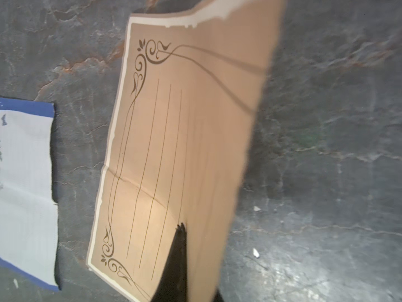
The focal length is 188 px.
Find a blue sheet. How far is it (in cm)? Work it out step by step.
Pixel: (20, 175)
Edges: (9, 98), (15, 270)
Size in pixels = sqrt((15 - 9)**2 + (270 - 98)**2) = 172 px
Actual size ~ 17.2 cm
Distance from the camera = focal length * actual size / size in pixels = 188 * 17.2 / 172 = 18.8 cm
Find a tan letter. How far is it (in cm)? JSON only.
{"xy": [180, 124], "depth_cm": 11.2}
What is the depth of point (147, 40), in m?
0.115
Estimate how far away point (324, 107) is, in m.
0.085
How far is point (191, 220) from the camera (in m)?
0.116
